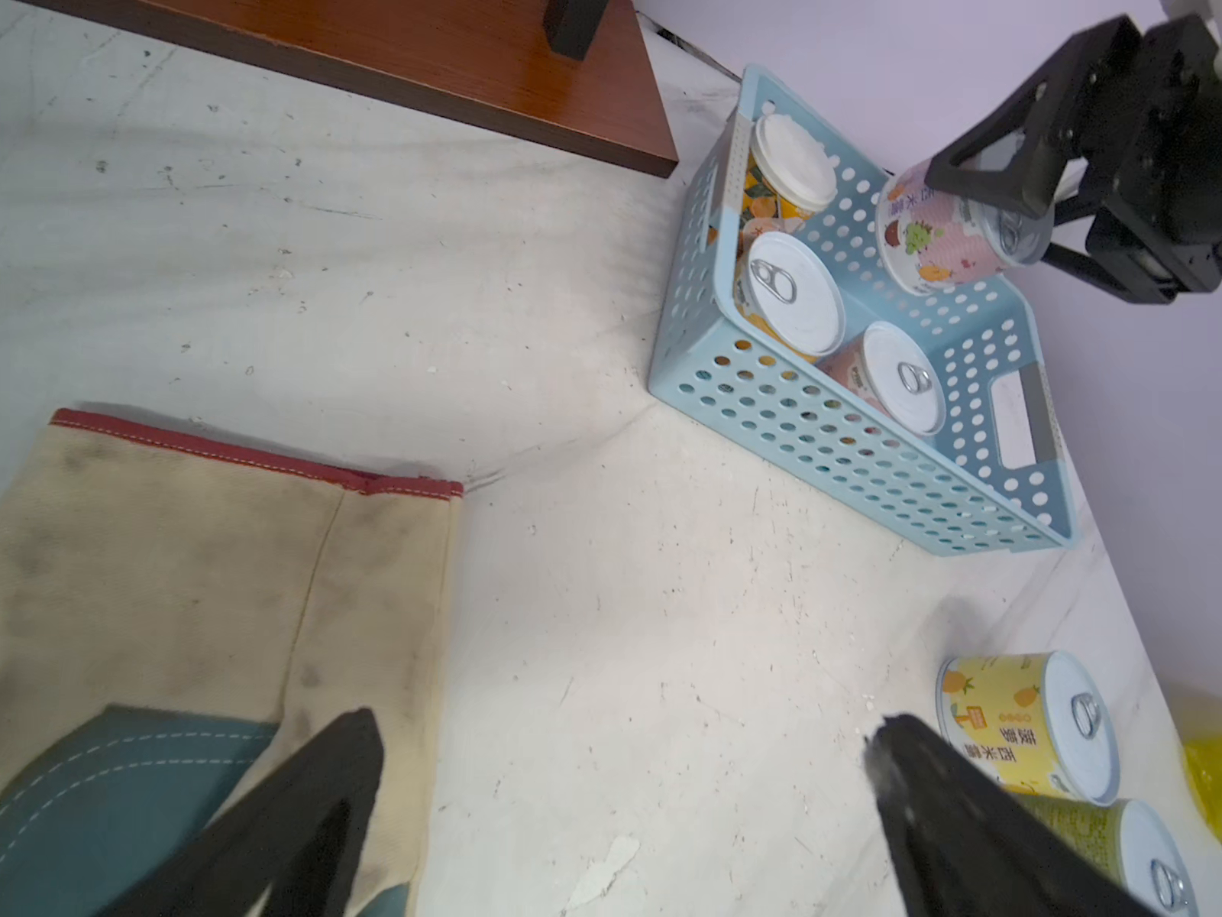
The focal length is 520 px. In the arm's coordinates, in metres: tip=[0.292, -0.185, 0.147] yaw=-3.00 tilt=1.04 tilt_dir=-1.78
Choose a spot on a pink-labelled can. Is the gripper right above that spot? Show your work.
Pink-labelled can: at (882, 367)
Spot straight below the gripper: (461, 740)
Error right in the image ≈ 0.209 m
Error up in the image ≈ 0.189 m
Image right, in the arm's axes = (cos(yaw), sin(yaw)) = (cos(-3.00), sin(-3.00)) = (-0.990, -0.141)
Image up, in the arm's axes = (-sin(yaw), cos(yaw)) = (0.141, -0.990)
Move = error right × image right + error up × image up = 0.209 × (-0.990, -0.141) + 0.189 × (0.141, -0.990) = (-0.180, -0.217) m
Goal = tip + move = (0.292, -0.185) + (-0.180, -0.217) = (0.112, -0.402) m
Length of the move = √((-0.180)² + (-0.217)²) = 0.282 m
Lined up (within 0.02 m)? 0.282 ≥ 0.02, so no
